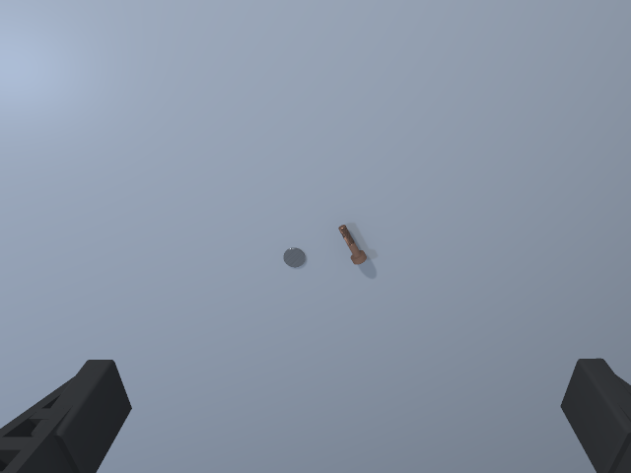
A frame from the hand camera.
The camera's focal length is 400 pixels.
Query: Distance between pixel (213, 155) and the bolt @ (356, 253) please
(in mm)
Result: 163 mm.
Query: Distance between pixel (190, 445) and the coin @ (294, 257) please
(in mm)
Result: 331 mm.
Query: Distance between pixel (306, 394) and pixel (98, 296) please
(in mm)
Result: 263 mm.
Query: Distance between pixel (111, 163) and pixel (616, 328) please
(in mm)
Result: 563 mm.
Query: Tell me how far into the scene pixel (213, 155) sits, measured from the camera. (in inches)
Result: 14.7 in.
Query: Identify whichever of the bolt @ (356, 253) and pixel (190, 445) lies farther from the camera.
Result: Pixel (190, 445).
